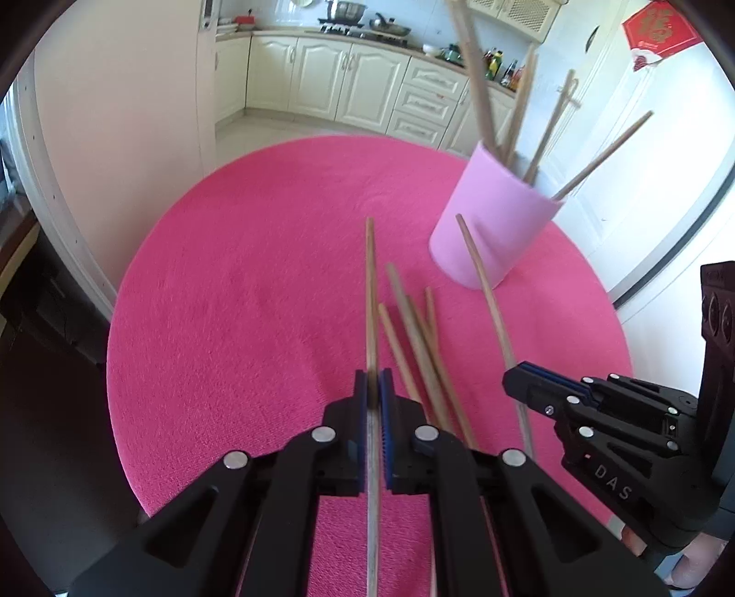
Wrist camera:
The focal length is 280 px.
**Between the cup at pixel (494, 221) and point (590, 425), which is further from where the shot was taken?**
the cup at pixel (494, 221)

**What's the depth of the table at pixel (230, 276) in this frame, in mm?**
approx. 191 millimetres

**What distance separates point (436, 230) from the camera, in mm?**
approx. 249 millimetres

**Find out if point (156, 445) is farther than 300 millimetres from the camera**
no

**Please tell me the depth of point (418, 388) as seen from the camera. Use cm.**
approx. 18.0 centimetres

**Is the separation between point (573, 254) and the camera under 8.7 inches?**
no

